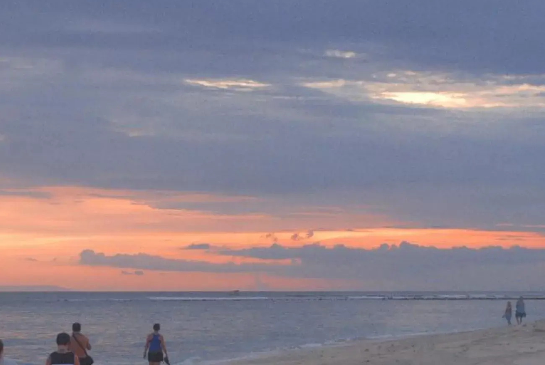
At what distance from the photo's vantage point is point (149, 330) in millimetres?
66182

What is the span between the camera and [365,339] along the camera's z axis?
45.4 m

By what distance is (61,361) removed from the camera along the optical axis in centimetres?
1262

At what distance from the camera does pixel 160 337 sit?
2412 cm

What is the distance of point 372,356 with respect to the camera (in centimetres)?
2380

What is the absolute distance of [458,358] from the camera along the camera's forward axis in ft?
61.7

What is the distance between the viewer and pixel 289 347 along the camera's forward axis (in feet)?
137

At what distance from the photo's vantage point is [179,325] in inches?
2916
